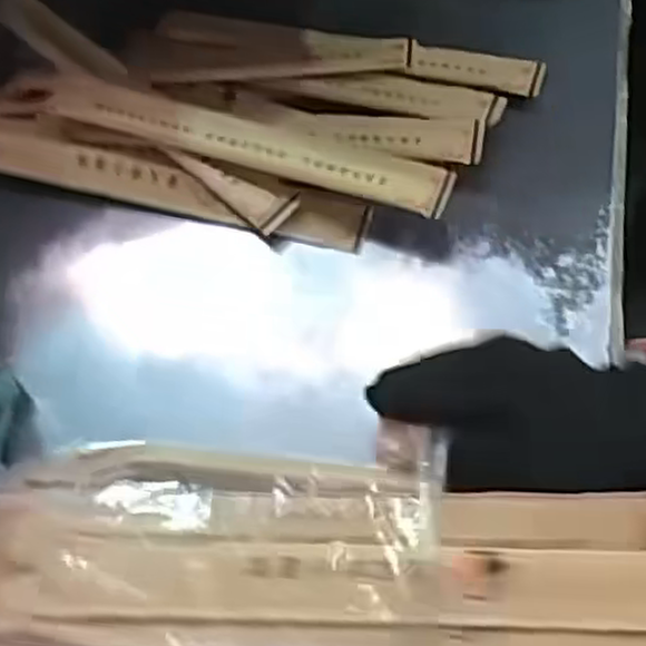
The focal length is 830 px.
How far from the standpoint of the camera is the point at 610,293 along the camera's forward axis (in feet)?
1.423

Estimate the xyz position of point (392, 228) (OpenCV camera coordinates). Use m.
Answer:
(0.041, -0.055, 0.481)

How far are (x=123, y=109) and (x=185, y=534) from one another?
28.9 centimetres

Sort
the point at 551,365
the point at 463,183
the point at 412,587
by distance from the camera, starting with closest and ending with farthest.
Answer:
the point at 412,587 → the point at 551,365 → the point at 463,183

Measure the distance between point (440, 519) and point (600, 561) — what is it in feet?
0.203

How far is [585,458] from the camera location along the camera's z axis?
333mm

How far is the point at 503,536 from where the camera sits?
323 millimetres

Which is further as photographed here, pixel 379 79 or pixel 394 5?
pixel 394 5

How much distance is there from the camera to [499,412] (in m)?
0.349

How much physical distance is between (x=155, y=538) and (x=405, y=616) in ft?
0.334

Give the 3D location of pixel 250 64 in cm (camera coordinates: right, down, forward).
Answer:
(-4.7, -17.0, 53.9)

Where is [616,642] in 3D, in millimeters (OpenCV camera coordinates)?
(105, 113, 297)

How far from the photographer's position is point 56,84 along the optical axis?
0.548 meters

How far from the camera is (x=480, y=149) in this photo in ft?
1.537

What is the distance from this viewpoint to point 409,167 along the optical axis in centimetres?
46.2

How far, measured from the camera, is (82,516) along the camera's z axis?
35.0cm

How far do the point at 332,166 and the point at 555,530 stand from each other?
241 millimetres

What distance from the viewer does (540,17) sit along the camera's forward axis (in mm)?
545

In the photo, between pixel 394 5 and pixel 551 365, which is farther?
pixel 394 5

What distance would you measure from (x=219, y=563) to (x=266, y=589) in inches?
0.84

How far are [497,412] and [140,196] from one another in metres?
0.267

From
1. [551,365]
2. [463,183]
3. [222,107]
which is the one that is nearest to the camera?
[551,365]

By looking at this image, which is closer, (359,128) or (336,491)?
(336,491)
